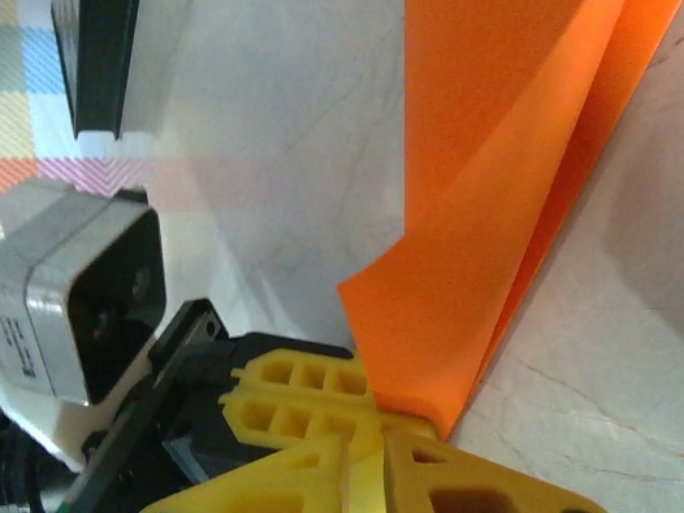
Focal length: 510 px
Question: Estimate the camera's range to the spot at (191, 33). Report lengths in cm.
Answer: 32.3 centimetres

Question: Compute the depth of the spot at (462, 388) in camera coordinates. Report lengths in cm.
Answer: 13.9 centimetres

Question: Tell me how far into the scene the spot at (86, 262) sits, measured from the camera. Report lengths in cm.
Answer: 11.6 centimetres

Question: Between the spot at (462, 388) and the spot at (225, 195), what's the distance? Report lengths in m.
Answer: 0.207 metres

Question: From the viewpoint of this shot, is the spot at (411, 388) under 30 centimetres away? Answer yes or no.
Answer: Yes

